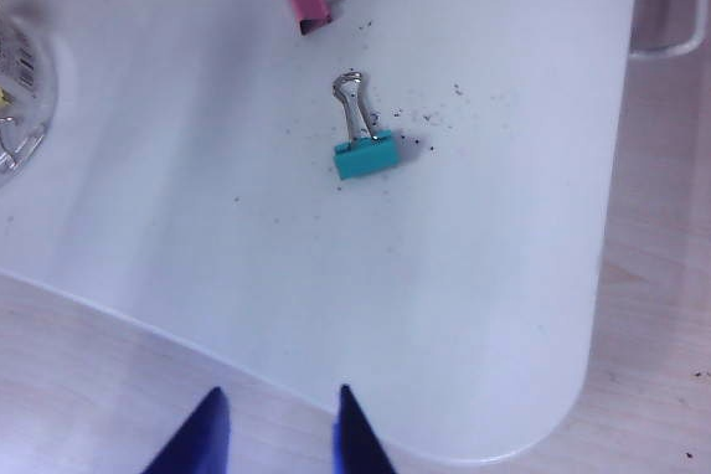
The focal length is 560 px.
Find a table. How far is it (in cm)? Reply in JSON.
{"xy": [456, 289], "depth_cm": 21.9}
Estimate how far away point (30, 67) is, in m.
0.27
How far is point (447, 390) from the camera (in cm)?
21.0
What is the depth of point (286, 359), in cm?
22.5
